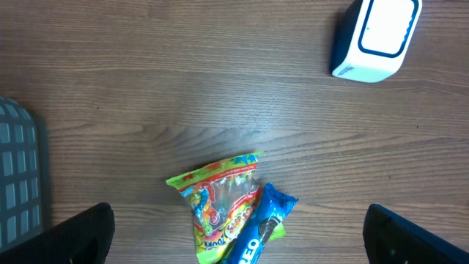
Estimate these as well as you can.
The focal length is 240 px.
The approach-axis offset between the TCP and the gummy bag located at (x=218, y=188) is 0.191 metres.
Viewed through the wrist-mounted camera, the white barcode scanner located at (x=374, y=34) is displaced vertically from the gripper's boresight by 0.050 metres up.
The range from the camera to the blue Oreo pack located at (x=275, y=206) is 0.339 metres.
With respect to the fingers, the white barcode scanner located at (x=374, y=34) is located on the right.
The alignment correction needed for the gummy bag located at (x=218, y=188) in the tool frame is 0.023 metres to the left and 0.141 metres down.
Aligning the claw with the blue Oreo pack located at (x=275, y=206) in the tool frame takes 0.057 metres to the right and 0.171 metres down.
